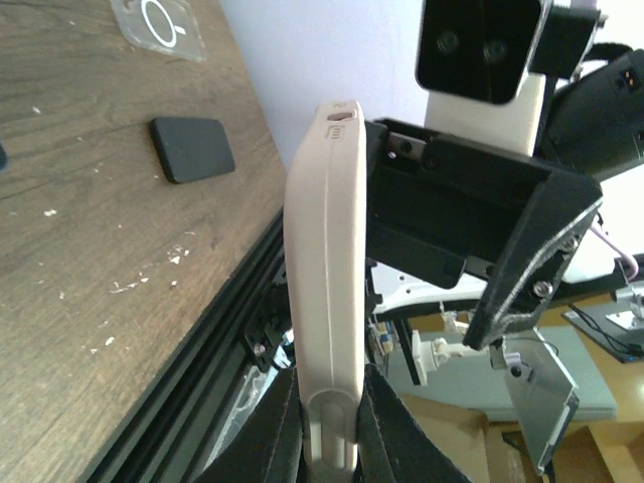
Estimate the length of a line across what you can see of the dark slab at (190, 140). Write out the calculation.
Actual size ≈ 7.3 cm
Edges: (184, 117), (200, 179)
Size in the image = √((200 − 184)² + (179 − 117)²) = 64 px
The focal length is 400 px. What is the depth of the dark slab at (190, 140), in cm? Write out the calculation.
Distance from the camera = focal length × actual size ÷ size in the image = 400 × 7.3 ÷ 64 = 45.6 cm
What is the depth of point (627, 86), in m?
0.20
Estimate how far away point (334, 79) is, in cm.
69.8
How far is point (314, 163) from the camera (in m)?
0.06
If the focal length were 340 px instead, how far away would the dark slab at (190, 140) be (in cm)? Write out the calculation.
Distance from the camera = focal length × actual size ÷ size in the image = 340 × 7.3 ÷ 64 = 38.8 cm
